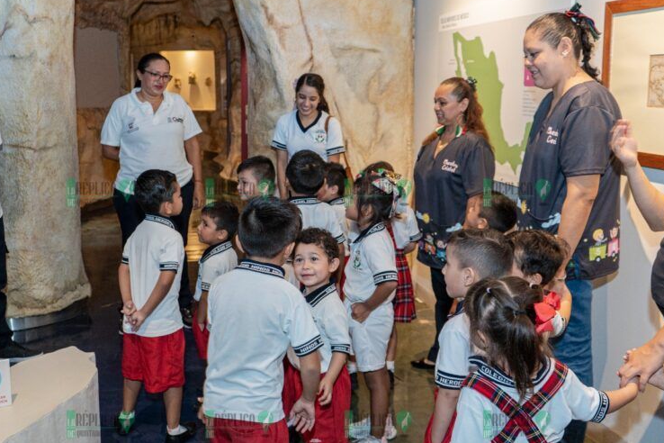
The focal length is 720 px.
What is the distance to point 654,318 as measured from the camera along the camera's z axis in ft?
9.32

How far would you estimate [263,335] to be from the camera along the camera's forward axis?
7.12 ft

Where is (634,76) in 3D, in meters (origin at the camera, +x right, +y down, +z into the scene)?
(1.19, -0.57, 2.87)

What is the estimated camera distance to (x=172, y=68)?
12004mm

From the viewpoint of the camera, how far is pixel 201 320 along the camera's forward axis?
10.3 feet

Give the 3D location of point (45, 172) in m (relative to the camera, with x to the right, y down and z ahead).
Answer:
(-1.84, -0.31, 4.59)

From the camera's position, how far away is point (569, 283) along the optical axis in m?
2.72

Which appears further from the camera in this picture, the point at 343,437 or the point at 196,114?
the point at 196,114

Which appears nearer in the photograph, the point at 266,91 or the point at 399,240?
the point at 399,240

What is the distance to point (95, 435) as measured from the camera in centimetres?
280

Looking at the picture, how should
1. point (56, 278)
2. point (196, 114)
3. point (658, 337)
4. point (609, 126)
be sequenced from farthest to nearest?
point (196, 114) > point (56, 278) > point (609, 126) > point (658, 337)

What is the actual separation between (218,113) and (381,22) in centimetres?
759

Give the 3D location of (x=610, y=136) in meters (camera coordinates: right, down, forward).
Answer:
(0.96, -0.29, 2.51)

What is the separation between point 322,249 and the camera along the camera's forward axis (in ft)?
8.30

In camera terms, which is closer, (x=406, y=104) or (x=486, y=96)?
(x=486, y=96)

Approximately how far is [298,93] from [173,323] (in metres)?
1.65

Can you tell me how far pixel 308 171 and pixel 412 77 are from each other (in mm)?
2346

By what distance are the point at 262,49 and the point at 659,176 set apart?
314 centimetres

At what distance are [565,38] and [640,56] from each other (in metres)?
0.44

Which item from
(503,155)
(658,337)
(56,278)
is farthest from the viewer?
(56,278)

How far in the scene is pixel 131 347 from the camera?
10.0ft

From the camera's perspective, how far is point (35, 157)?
4.52 m

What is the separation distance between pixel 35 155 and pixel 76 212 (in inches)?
20.4
